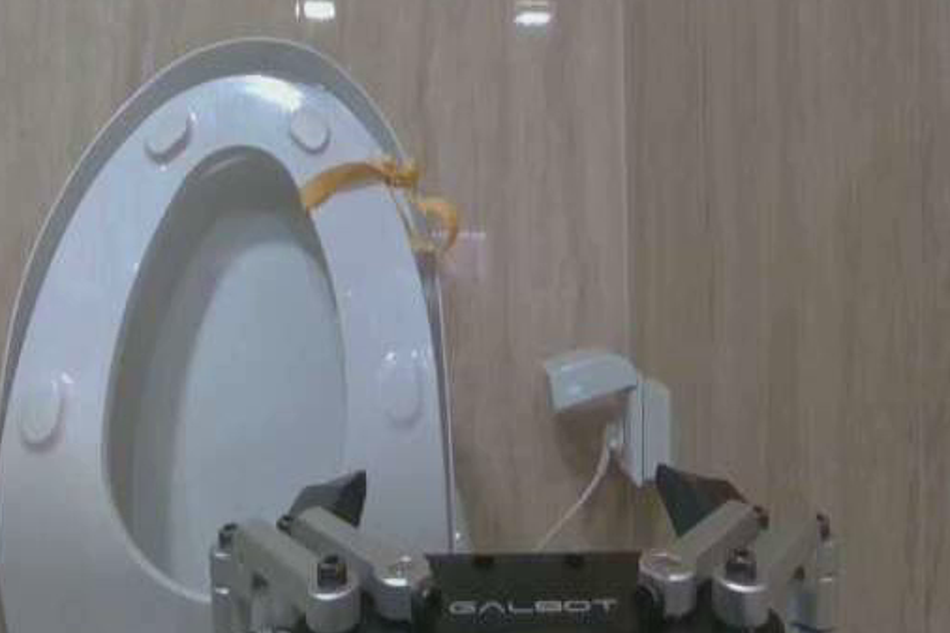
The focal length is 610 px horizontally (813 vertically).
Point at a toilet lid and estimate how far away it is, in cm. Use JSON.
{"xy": [220, 348], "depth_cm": 57.8}
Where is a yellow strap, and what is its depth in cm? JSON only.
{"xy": [350, 175], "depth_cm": 54.8}
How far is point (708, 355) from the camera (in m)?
0.624
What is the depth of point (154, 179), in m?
0.542
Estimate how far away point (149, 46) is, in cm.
81.0
